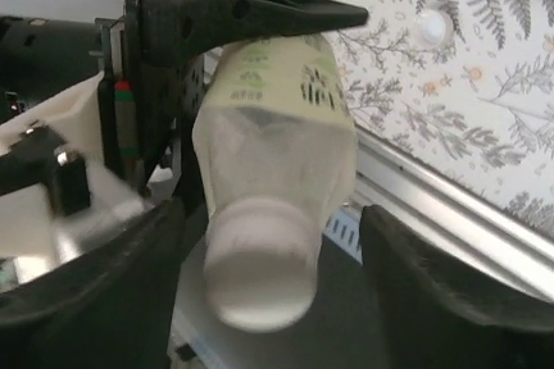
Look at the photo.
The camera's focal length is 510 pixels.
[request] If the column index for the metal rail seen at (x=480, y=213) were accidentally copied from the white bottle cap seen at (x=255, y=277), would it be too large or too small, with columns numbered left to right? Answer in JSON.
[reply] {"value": "too small"}
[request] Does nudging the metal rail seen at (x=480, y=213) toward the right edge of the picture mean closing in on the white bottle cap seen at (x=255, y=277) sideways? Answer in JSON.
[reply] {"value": "no"}
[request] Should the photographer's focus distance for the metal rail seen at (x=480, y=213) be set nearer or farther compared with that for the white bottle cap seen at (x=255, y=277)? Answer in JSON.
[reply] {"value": "farther"}
